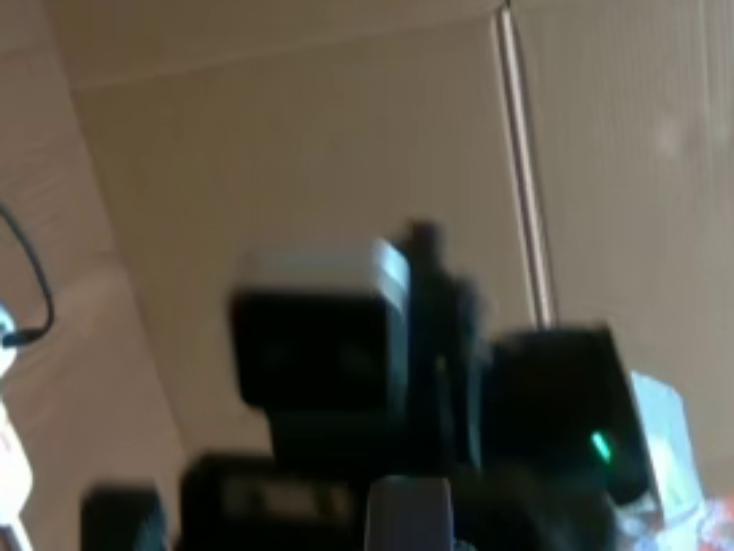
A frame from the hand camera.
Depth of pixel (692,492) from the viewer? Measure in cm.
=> 101.6 centimetres
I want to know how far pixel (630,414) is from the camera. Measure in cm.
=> 30.5 centimetres
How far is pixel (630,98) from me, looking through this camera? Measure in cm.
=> 86.5 centimetres
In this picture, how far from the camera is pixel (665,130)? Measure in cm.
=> 87.4 centimetres
